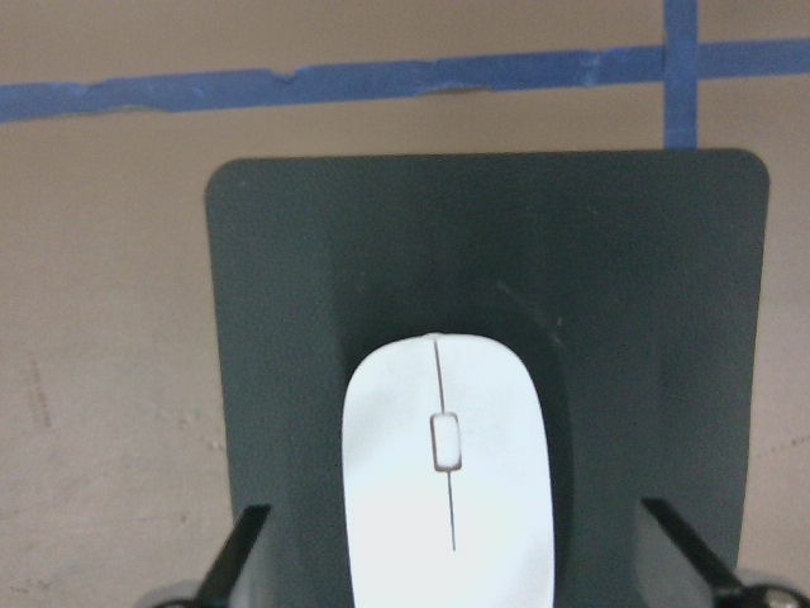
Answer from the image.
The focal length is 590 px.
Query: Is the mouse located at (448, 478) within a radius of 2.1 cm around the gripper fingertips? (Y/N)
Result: Y
